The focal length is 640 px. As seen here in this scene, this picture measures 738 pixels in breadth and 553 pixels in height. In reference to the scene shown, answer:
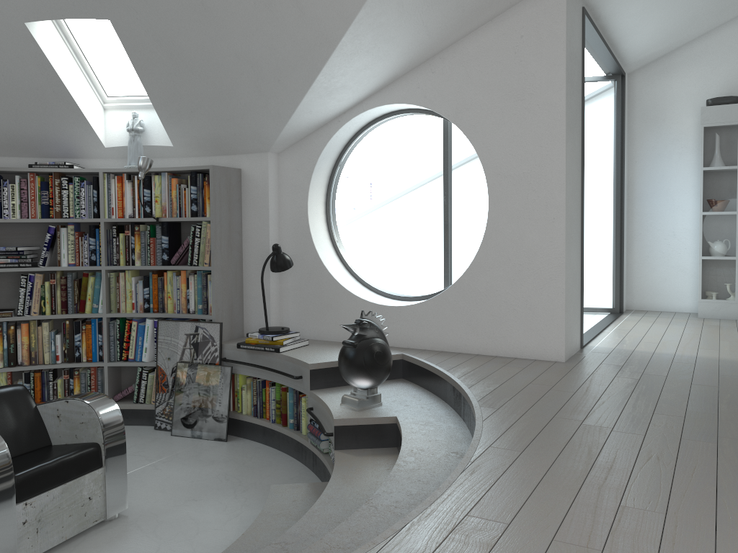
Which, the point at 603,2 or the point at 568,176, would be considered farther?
the point at 603,2

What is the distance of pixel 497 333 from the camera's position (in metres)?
4.30

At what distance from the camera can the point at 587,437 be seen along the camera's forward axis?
2613mm

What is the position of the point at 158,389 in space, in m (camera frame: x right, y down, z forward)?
(-1.65, 1.04, 5.00)

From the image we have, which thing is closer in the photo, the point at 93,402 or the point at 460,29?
the point at 93,402

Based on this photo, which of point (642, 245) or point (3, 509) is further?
point (642, 245)

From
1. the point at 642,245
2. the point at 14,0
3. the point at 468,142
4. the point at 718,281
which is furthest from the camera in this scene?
the point at 468,142

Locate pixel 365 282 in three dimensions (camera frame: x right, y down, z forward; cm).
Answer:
(-3, 20, 508)

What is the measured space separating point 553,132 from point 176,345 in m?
3.18

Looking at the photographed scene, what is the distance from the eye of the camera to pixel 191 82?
448 cm

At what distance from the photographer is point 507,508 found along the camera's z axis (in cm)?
195

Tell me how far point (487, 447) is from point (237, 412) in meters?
2.81

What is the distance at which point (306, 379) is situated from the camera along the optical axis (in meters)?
4.15

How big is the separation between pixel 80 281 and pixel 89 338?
0.48 meters

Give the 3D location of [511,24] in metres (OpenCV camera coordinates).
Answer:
(0.93, -1.52, 4.17)

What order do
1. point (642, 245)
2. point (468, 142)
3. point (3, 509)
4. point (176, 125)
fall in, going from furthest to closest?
point (468, 142), point (642, 245), point (176, 125), point (3, 509)

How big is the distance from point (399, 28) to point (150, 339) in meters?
3.07

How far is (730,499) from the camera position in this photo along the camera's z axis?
2005 millimetres

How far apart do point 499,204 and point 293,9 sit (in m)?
1.78

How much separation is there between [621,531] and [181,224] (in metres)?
4.32

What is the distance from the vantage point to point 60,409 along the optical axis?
3.47 m

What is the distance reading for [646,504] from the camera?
6.48 ft

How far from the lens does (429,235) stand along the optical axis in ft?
81.7
